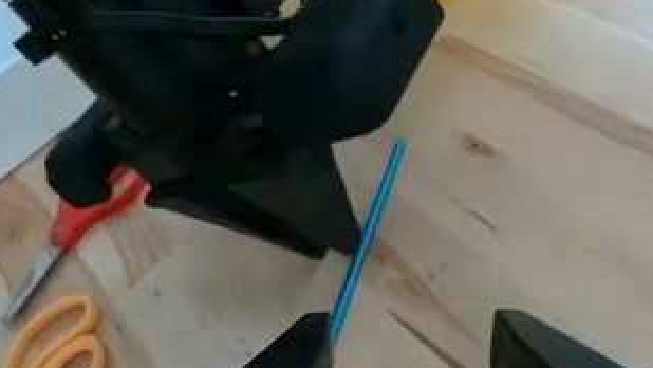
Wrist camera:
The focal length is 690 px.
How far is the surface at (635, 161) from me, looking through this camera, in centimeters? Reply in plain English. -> The camera sees the surface at (635, 161) at a depth of 28.0 centimeters.
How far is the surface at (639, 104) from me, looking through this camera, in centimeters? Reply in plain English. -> The camera sees the surface at (639, 104) at a depth of 29.6 centimeters.
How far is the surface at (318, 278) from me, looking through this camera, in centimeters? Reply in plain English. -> The camera sees the surface at (318, 278) at a depth of 30.5 centimeters.
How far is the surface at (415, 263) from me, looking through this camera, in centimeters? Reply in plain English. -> The camera sees the surface at (415, 263) at a depth of 29.1 centimeters.
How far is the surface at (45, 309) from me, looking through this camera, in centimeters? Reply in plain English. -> The camera sees the surface at (45, 309) at a depth of 34.9 centimeters.
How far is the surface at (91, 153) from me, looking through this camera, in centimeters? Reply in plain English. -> The camera sees the surface at (91, 153) at a depth of 28.8 centimeters.
